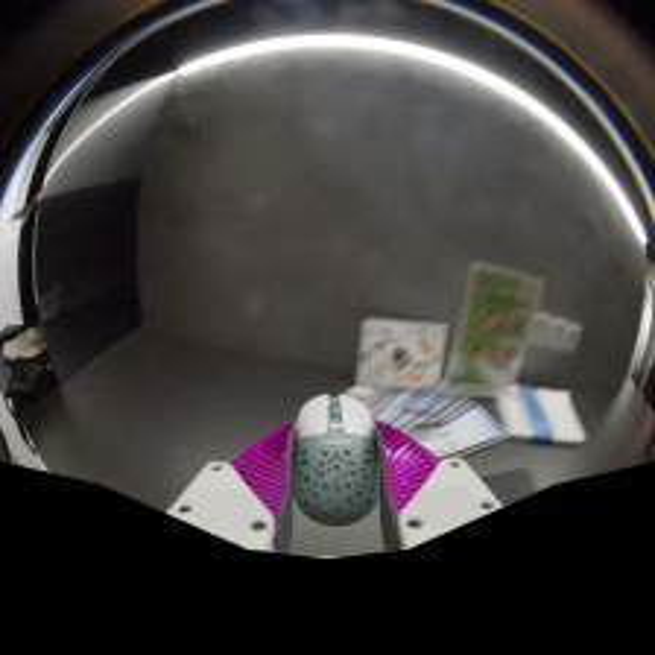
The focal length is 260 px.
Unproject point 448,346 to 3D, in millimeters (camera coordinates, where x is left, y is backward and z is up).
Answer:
(-309, -603, -50)

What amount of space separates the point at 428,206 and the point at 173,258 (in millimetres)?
665

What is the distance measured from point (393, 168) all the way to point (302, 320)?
0.417 m

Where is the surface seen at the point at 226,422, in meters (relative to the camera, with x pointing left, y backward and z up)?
(0.182, -0.411, -0.172)

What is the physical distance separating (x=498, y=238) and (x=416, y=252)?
0.734ft

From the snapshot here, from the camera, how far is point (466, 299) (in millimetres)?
483

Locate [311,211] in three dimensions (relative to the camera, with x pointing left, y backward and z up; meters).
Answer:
(0.037, -0.528, 0.255)

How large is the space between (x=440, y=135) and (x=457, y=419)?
640mm

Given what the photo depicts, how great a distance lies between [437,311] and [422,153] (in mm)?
377

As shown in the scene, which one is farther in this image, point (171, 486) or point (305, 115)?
point (305, 115)

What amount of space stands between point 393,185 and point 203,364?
0.607 metres

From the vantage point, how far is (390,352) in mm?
569

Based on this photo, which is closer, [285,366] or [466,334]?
[466,334]

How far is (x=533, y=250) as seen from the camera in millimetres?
479

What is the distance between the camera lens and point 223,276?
603 mm

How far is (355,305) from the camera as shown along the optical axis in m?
0.591

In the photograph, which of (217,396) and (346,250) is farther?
(346,250)

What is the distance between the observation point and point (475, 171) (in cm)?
43.9

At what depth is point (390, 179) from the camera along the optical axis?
1.581 ft

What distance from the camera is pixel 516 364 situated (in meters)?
0.512

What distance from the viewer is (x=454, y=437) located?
41.2 centimetres
